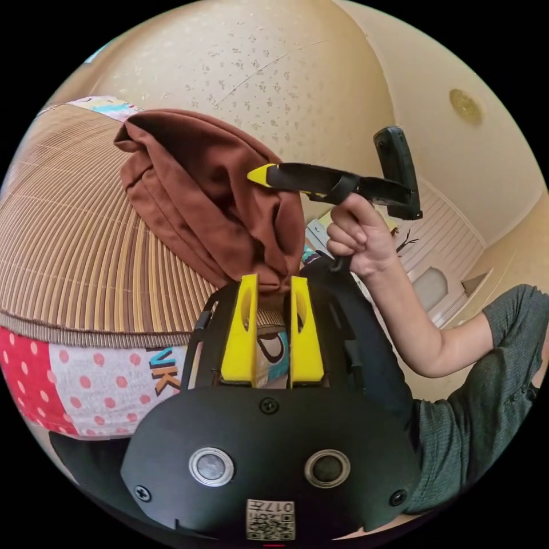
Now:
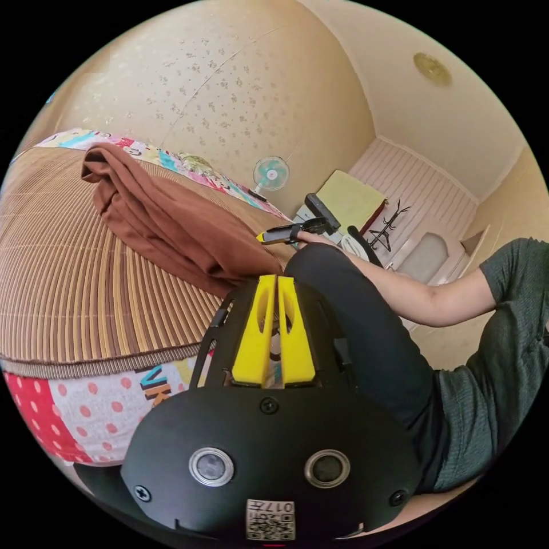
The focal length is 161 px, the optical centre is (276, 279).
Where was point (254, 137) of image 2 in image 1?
[282, 144]
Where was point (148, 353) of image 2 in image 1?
[162, 334]
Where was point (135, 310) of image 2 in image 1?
[153, 291]
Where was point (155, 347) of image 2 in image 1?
[169, 330]
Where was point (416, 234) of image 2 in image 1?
[420, 267]
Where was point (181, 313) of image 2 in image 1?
[196, 302]
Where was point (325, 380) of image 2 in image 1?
on the gripper
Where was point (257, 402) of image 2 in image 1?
on the gripper
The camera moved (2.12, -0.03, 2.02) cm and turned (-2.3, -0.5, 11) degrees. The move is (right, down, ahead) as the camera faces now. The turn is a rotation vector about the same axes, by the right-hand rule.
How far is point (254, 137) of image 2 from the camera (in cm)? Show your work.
In image 1: (282, 144)
Lens distortion: too large to triangulate
Depth: about 140.3 cm
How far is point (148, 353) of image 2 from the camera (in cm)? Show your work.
In image 1: (162, 334)
Lens distortion: too large to triangulate
Depth: about 11.6 cm
